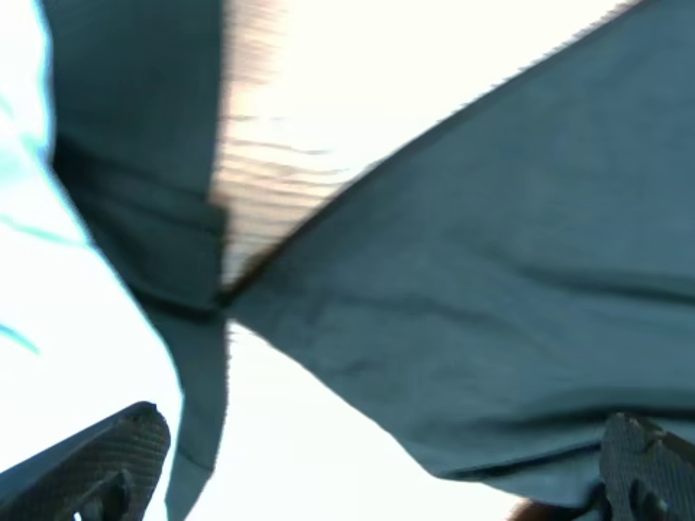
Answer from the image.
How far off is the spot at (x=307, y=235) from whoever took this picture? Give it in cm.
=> The spot at (x=307, y=235) appears at a camera distance of 24.5 cm.
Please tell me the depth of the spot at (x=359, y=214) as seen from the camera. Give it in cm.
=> From the lens, the spot at (x=359, y=214) is about 24.3 cm away.
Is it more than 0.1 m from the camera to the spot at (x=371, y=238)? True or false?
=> true
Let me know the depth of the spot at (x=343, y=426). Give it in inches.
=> The distance between the lens and the spot at (x=343, y=426) is 11.2 in.
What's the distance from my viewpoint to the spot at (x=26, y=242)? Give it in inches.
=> From where the picture was taken, the spot at (x=26, y=242) is about 8.1 in away.
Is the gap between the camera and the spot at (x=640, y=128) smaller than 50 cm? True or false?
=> true
